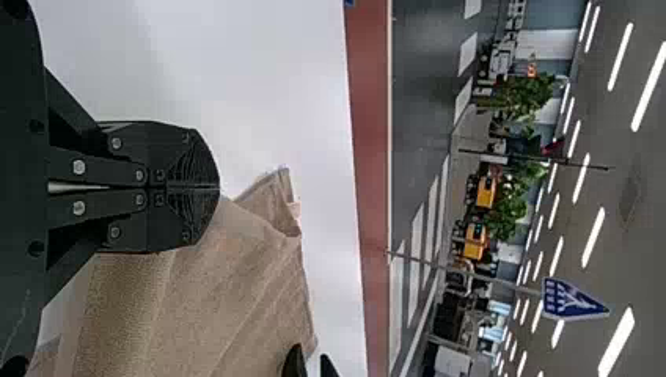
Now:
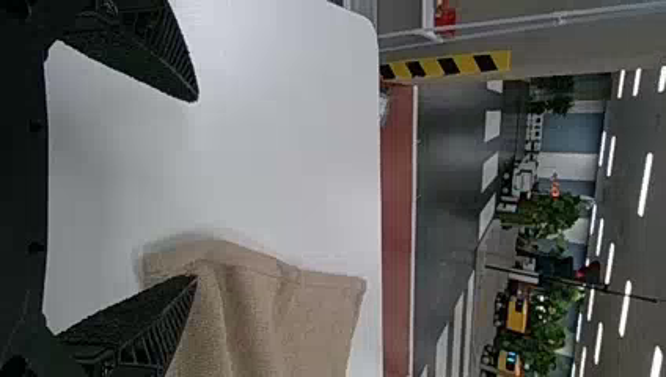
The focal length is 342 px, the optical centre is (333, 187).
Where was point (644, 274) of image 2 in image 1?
[603, 145]
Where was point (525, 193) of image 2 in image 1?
[502, 76]
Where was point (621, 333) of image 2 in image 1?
[574, 200]
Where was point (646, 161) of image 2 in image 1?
[625, 32]
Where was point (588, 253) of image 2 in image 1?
[556, 132]
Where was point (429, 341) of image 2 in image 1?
[407, 218]
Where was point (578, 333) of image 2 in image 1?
[538, 205]
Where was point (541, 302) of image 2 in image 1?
[508, 180]
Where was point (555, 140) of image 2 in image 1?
[537, 15]
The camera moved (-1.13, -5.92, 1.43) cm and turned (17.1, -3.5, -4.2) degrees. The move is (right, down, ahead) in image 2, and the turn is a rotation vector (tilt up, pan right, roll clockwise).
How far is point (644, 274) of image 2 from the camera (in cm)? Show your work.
Same point in image 1: (603, 145)
Lens distortion: small
Without the rotation = (603, 145) rotated by (-17.1, 3.5, 4.2) degrees = (643, 271)
Shift in y = 271 − 274 = -3 px, too small to triangulate
Depth by eye ≈ 611.0 cm
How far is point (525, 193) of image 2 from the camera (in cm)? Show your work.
Same point in image 1: (502, 76)
Lens distortion: small
Without the rotation = (502, 76) rotated by (-17.1, 3.5, 4.2) degrees = (525, 193)
Shift in x = 525 − 525 = 0 px, too small to triangulate
Depth by eye ≈ 875.2 cm
